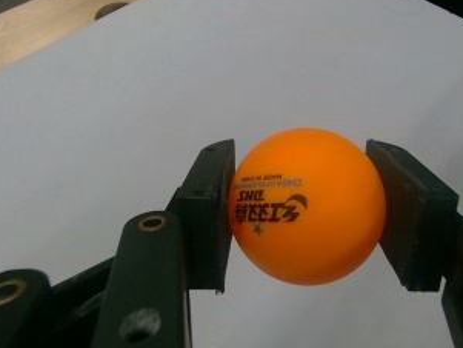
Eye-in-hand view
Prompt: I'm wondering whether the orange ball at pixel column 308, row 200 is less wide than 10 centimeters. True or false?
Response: True.

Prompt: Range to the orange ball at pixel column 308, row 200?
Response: About 0.079 meters.

